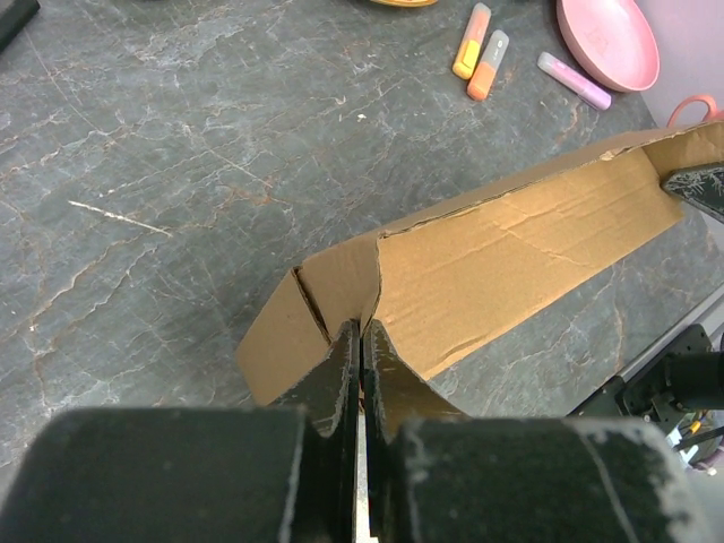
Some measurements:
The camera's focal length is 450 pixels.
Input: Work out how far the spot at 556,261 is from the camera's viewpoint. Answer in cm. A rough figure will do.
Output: 22 cm
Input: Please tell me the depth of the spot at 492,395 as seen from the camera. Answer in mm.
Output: 407 mm
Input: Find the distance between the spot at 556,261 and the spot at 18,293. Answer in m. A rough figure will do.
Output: 0.32 m
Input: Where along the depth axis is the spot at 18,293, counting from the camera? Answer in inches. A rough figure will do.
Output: 11 in
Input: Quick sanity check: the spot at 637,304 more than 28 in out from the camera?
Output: nope
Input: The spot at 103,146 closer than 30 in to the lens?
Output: yep
